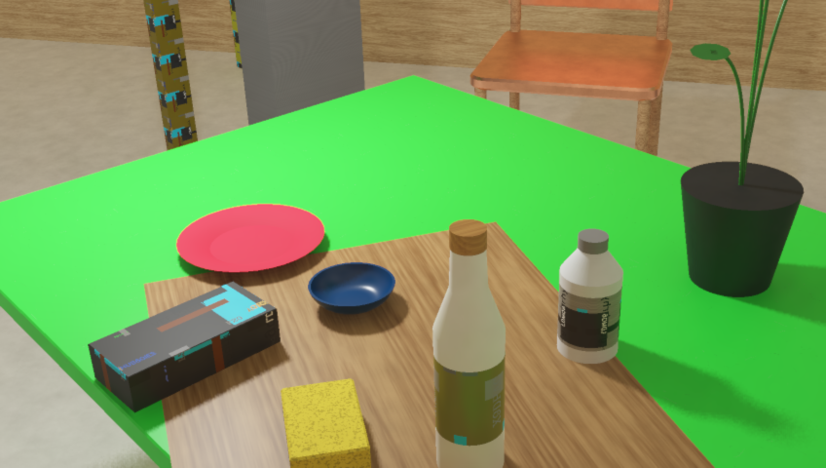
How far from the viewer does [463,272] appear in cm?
78.5

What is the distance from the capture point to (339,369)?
1.02m

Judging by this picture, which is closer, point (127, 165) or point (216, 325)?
point (216, 325)

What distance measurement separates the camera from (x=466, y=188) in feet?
4.59

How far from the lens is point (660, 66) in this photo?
2.35 m

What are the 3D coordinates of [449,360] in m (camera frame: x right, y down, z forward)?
(0.030, 0.102, 0.810)

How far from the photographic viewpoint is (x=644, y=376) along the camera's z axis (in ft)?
3.25

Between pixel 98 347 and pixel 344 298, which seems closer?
pixel 98 347

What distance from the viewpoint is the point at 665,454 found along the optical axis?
885mm

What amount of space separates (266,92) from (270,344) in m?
1.53

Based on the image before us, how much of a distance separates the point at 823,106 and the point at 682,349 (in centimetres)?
264.1

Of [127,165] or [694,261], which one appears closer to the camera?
[694,261]

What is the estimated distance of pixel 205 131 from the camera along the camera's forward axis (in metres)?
3.36

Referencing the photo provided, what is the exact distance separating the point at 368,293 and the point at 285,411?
0.26m

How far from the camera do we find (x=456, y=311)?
31.40 inches

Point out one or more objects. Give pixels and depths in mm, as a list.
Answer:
- bowl (352, 287): 1156 mm
- plate (250, 237): 1279 mm

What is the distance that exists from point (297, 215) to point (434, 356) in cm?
52.5

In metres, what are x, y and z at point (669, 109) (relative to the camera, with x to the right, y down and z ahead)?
(0.871, -0.421, 3.390)
